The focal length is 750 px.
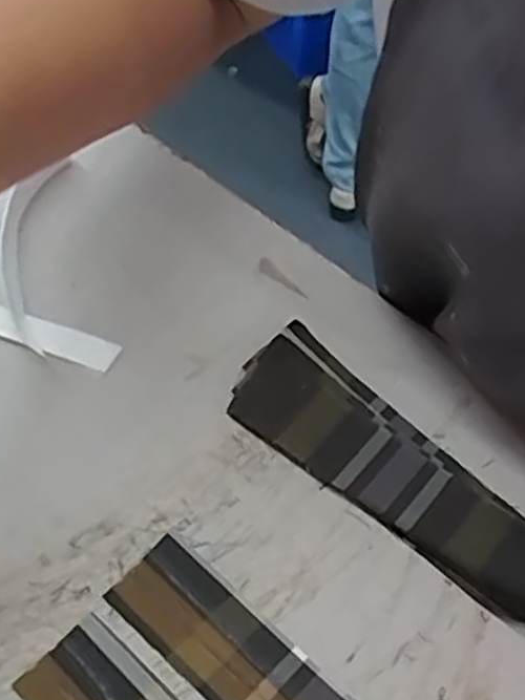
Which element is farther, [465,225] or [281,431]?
[281,431]

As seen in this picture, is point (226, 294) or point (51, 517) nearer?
point (51, 517)

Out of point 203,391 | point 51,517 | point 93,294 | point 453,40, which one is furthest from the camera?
point 93,294

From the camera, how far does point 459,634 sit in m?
0.24

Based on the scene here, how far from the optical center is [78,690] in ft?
0.75

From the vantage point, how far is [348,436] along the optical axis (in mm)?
286

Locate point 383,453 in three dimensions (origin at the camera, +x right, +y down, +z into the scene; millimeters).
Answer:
(46, 40, 281)

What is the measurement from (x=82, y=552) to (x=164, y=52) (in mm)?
199

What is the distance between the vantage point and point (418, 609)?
9.73 inches

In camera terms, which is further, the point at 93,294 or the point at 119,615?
the point at 93,294

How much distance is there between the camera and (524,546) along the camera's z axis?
25.6cm

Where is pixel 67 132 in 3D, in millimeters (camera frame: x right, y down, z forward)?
(-70, -77, 285)

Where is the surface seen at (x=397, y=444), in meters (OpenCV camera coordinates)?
(0.052, 0.037, 0.285)

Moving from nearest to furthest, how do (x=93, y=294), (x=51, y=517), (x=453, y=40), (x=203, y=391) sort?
(x=453, y=40) → (x=51, y=517) → (x=203, y=391) → (x=93, y=294)

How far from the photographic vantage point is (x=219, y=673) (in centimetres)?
23.3

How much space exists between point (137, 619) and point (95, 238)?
188 mm

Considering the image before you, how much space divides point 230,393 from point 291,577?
8.3 cm

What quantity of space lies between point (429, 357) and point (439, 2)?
136 mm

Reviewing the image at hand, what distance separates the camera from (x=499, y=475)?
28.3 cm

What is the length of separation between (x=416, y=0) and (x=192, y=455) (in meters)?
0.17

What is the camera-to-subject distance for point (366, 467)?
27.7 centimetres

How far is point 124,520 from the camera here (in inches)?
10.54

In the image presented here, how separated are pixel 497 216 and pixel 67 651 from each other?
18.9cm
